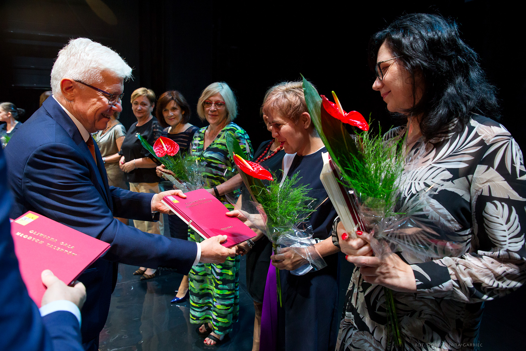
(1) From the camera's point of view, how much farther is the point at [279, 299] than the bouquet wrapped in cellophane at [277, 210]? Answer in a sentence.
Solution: Along the optical axis, the point at [279, 299] is offset behind the bouquet wrapped in cellophane at [277, 210] by 162 mm.
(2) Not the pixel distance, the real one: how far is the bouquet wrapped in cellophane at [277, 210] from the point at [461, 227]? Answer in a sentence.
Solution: The estimated distance from the point at [461, 227] to the bouquet wrapped in cellophane at [277, 210] is 446 mm.
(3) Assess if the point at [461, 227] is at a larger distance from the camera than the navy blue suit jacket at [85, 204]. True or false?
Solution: false
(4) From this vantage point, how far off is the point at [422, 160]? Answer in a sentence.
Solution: Relative to the camera, the point at [422, 160] sits at a depth of 835 mm.
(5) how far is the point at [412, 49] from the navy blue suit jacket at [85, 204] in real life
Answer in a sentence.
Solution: In the real scene, the navy blue suit jacket at [85, 204] and the point at [412, 49] are separated by 895 mm, point to point.
